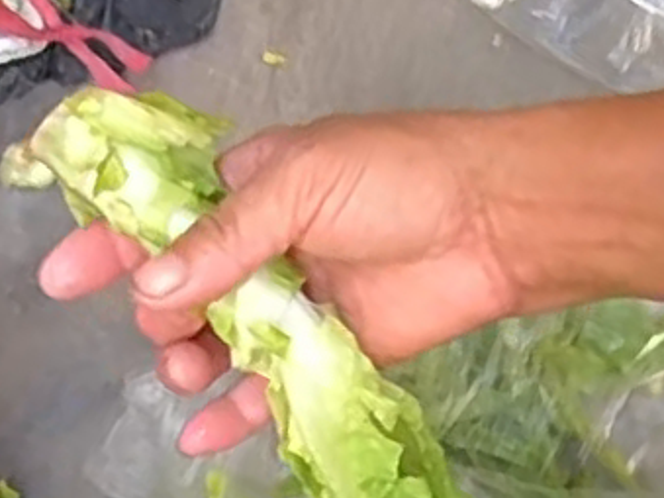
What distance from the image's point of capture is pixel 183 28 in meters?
0.83

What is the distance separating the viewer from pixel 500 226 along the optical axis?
0.985ft

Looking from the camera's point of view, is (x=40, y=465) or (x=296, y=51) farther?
(x=296, y=51)

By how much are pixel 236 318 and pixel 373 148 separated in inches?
2.45

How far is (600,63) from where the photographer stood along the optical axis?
771 millimetres

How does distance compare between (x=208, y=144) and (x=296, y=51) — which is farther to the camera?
(x=296, y=51)

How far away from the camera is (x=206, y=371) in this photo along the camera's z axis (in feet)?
1.09

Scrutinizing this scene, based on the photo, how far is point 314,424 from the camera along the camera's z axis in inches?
12.34

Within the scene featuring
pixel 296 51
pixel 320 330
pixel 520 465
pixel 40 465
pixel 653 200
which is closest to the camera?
pixel 653 200

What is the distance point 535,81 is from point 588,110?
516mm

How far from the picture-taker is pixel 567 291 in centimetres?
31.0

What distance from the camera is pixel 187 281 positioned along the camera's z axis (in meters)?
0.29

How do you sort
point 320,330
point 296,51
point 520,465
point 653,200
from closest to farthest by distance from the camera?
1. point 653,200
2. point 320,330
3. point 520,465
4. point 296,51

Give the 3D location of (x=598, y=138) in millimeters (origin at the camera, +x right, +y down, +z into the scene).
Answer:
(70, -29, 289)

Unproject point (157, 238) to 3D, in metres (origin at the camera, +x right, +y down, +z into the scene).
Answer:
(-0.047, -0.003, 0.314)

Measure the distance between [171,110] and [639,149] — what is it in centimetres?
12.9

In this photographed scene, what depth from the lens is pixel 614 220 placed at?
29.2cm

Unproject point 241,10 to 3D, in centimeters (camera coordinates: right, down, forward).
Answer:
(-6.3, -17.1, 83.1)

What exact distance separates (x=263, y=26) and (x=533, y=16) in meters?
0.20

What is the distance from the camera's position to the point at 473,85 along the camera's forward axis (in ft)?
2.65

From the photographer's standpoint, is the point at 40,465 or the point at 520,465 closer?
the point at 520,465

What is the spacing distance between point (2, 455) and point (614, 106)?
0.55 metres

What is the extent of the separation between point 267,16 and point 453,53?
138 millimetres
